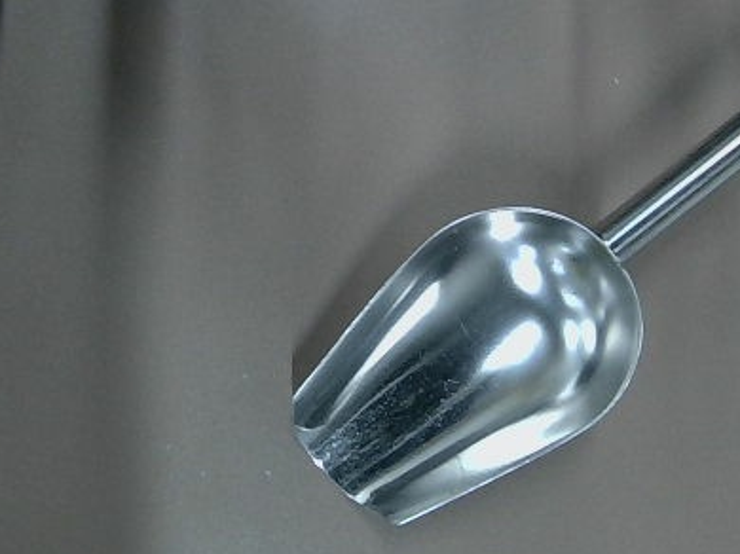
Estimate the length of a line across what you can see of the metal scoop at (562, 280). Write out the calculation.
Physical size: about 8.2 cm
Endpoints: (523, 207), (624, 392)
Size in pixels = sqrt((624 - 523)^2 + (392 - 207)^2) = 211 px
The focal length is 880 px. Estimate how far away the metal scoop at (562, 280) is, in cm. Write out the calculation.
Depth = focal length * physical size / size in pixels = 880 * 8.2 / 211 = 34.2 cm
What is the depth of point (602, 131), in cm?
37.0
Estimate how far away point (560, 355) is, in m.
0.351
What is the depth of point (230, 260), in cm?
36.3
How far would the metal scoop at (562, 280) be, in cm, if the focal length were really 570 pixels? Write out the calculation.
Depth = focal length * physical size / size in pixels = 570 * 8.2 / 211 = 22.2 cm
